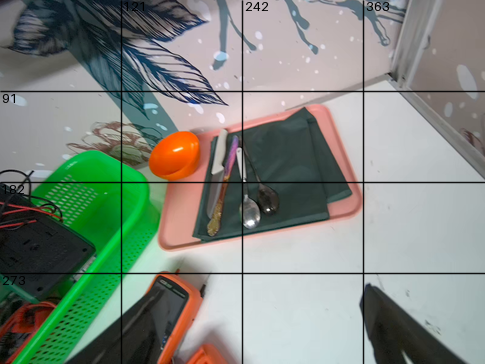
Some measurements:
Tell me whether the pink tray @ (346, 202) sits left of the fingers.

Nope

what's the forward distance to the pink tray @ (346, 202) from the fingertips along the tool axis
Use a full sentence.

Along the tool axis, the pink tray @ (346, 202) sits beyond the tool tip by 23.9 cm.

